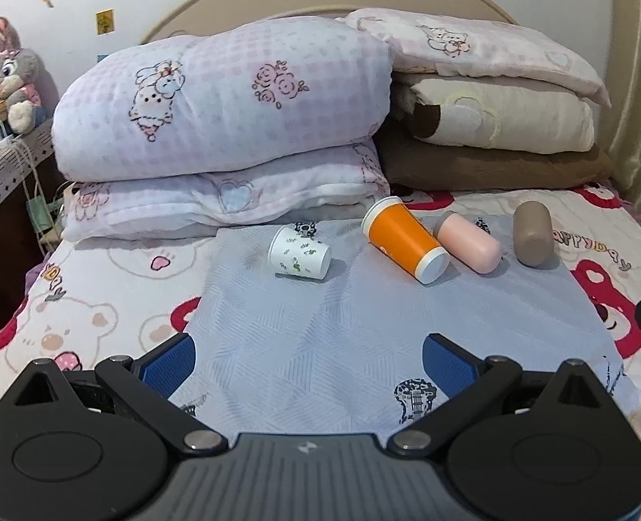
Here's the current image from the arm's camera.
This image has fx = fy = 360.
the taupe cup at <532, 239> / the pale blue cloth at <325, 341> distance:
14.9 in
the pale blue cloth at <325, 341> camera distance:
18.3 in
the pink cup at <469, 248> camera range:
21.0 in
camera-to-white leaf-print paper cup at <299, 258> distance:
20.8 in
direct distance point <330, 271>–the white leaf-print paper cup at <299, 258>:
2.5 in
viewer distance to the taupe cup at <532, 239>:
20.4 in
